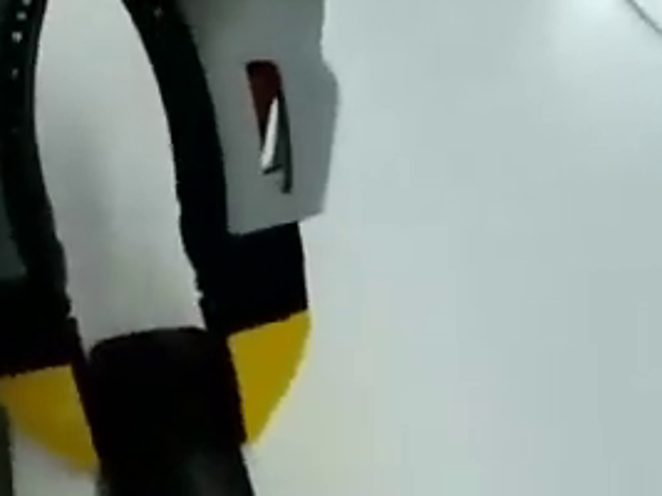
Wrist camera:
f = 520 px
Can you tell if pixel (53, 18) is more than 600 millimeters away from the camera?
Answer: No
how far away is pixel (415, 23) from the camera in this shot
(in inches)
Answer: 12.4 inches
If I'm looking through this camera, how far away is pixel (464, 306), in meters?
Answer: 0.196 meters
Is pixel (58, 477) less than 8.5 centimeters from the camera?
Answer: No
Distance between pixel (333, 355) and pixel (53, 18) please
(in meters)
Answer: 0.242 meters
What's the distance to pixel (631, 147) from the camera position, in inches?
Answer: 11.9 inches
